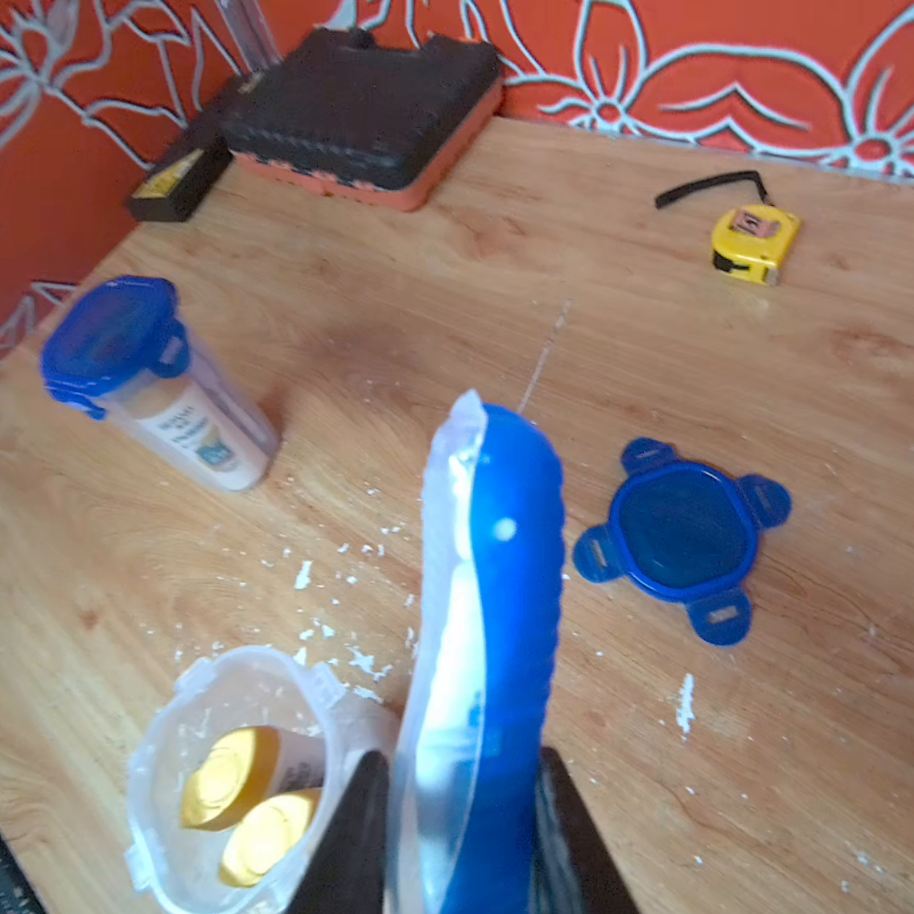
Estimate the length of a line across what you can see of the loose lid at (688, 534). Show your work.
Actual size: about 8.7 cm
Opposite edges: (656, 597), (721, 472)
Size in the image = sqrt((721 - 656)^2 + (597 - 472)^2) = 141 px
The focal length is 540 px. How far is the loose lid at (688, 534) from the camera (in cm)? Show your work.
Distance = focal length * actual size / size in the image = 540 * 8.7 / 141 = 33.3 cm
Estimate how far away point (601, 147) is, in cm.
52.8
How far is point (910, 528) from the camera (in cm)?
30.8
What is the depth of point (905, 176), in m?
0.439
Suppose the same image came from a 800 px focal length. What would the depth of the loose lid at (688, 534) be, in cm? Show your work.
Distance = focal length * actual size / size in the image = 800 * 8.7 / 141 = 49.4 cm
